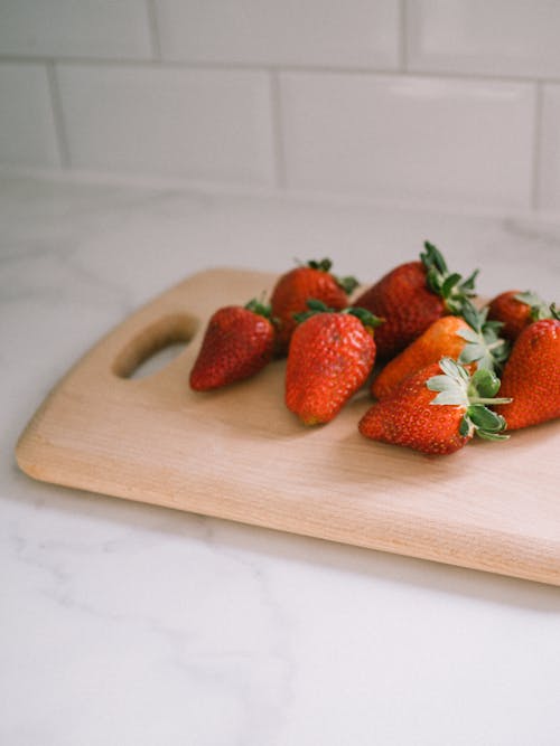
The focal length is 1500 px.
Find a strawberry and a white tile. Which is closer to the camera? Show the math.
Strawberry: at (437, 409), depth ≈ 58.1 cm
White tile: at (409, 138), depth ≈ 81.9 cm
Comparison: 58.1 < 81.9
Answer: strawberry
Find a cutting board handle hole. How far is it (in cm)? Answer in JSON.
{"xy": [155, 347], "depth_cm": 71.7}
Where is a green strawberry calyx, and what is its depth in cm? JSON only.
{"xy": [350, 310], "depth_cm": 63.3}
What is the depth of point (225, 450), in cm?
60.9
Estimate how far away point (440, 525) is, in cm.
56.4
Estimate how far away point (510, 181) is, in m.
0.805
